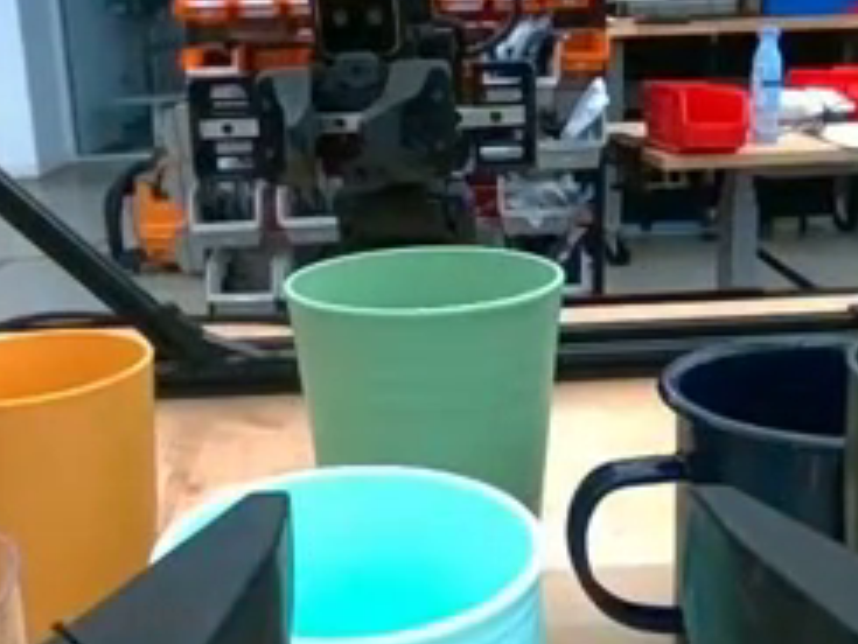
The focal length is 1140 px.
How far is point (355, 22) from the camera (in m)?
0.587
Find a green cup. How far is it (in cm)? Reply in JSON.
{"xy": [421, 320], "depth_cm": 31.0}
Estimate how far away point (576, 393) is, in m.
0.744
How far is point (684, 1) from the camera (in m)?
4.389
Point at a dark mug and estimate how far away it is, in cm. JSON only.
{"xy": [758, 393], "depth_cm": 38.1}
